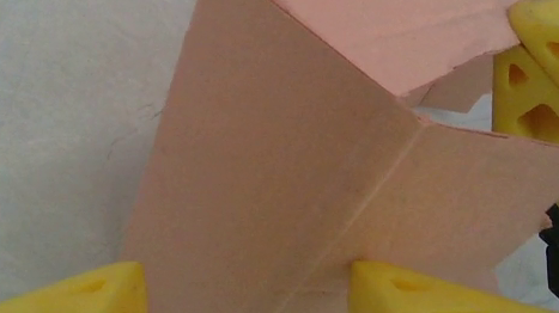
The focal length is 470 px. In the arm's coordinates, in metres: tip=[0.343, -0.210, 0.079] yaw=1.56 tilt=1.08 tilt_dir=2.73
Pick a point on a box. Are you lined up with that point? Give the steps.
Box: at (274, 143)
Where the gripper would land if lowered vertically: (246, 286)
Offset right in the image ≈ -0.009 m (measured in the arm's xy plane; from this camera angle, the point appears right of the landing spot)
Offset up in the image ≈ 0.020 m
Image right, in the arm's axes = (cos(yaw), sin(yaw)) = (cos(1.56), sin(1.56)) = (0.011, 1.000)
Image up, in the arm's axes = (-sin(yaw), cos(yaw)) = (-1.000, 0.011)
Move = offset right · image right + offset up · image up = -0.009 · (0.011, 1.000) + 0.020 · (-1.000, 0.011) = (-0.020, -0.009) m
New position = tip + move = (0.343, -0.210) + (-0.020, -0.009) = (0.323, -0.219) m
Distance to move = √((-0.020)² + (-0.009)²) = 0.022 m
Lined up (within 0.02 m)? 0.022 ≥ 0.02, so no
